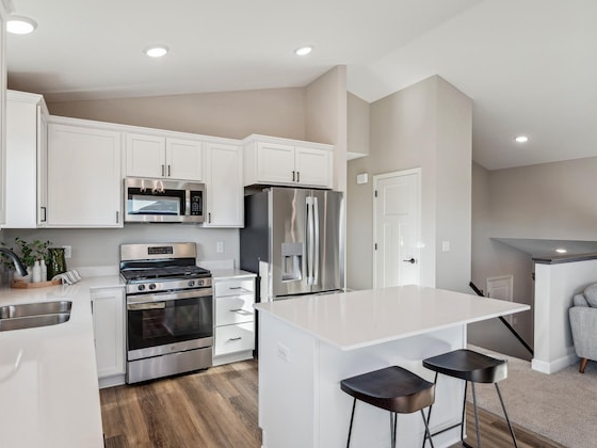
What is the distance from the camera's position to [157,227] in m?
3.65

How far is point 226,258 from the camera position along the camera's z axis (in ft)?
13.3

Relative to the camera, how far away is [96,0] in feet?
6.22

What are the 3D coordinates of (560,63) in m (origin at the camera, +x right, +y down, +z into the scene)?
(2.43, -1.49, 3.55)

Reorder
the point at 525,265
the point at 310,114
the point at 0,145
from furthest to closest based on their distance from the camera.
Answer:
1. the point at 525,265
2. the point at 310,114
3. the point at 0,145

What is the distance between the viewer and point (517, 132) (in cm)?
488

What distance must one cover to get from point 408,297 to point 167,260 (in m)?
2.36

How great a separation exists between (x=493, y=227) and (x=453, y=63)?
11.1 ft

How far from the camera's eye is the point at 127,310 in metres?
2.99

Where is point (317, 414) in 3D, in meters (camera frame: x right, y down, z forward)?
(0.09, 0.89, 1.74)

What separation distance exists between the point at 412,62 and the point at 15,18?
3557 mm

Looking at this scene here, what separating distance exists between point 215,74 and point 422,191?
2.60 m

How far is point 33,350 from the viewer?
1.35 meters

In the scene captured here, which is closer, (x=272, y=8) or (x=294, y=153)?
(x=272, y=8)

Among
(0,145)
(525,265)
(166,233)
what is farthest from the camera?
(525,265)

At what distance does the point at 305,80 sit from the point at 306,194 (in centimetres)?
153

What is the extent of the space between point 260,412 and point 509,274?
570cm

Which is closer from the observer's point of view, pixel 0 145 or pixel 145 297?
pixel 0 145

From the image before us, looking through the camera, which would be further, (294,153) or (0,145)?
(294,153)

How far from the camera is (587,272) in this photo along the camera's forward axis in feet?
12.5

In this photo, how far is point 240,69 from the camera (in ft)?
11.4

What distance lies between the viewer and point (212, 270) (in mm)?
3875

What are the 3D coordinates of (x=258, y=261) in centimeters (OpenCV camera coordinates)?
(-39, 37, 363)
